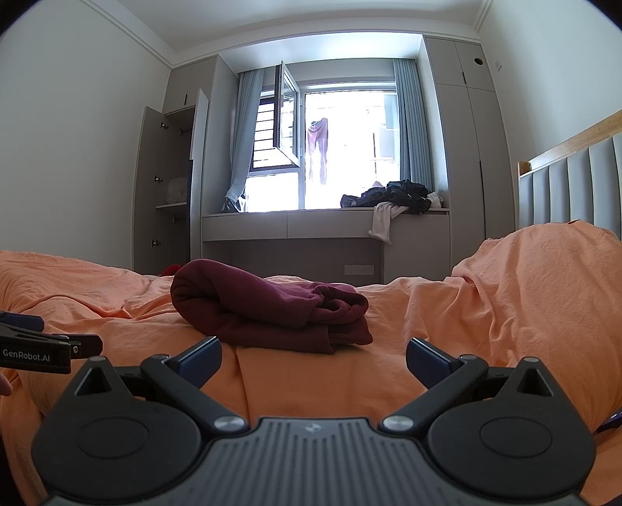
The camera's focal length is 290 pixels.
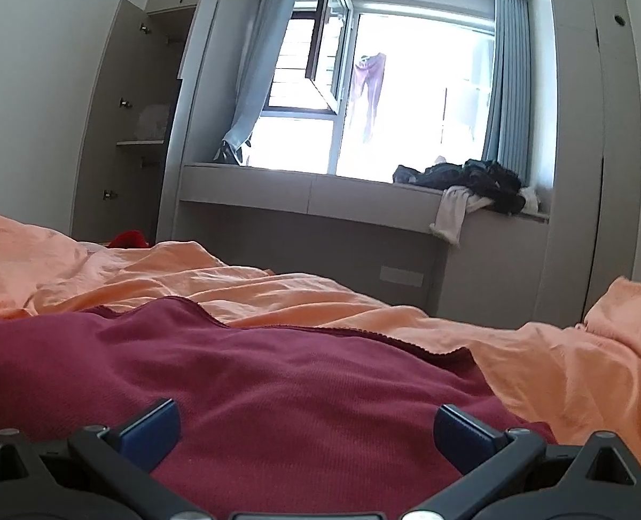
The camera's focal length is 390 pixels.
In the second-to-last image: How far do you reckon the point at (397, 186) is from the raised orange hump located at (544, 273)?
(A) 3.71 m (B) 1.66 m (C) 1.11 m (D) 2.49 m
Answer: B
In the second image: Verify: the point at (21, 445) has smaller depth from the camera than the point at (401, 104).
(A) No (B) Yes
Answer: B
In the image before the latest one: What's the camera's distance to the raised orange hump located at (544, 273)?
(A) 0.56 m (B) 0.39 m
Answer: B
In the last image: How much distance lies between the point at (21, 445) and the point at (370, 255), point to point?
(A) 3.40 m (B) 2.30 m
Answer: B
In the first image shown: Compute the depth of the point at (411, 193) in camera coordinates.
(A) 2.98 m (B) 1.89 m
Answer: B
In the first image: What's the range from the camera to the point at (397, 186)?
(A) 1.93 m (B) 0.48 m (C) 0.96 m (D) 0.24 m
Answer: A
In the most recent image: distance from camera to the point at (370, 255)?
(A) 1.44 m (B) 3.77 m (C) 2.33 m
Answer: C
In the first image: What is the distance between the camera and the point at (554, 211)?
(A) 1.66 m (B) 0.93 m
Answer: B
